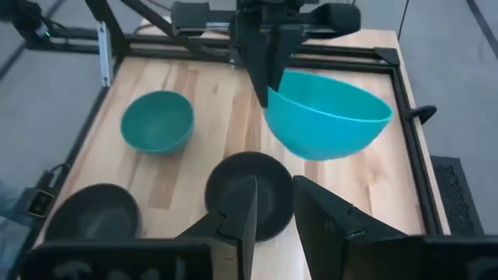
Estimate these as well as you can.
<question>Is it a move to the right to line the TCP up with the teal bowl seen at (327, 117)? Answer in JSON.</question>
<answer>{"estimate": true}</answer>
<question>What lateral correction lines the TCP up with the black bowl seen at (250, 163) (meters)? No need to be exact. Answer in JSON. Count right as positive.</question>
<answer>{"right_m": -0.01}</answer>
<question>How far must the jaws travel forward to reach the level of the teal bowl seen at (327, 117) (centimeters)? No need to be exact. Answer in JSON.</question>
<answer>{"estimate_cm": 13}</answer>
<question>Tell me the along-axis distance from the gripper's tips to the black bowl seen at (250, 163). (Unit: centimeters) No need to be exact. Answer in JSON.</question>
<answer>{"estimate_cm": 32}</answer>
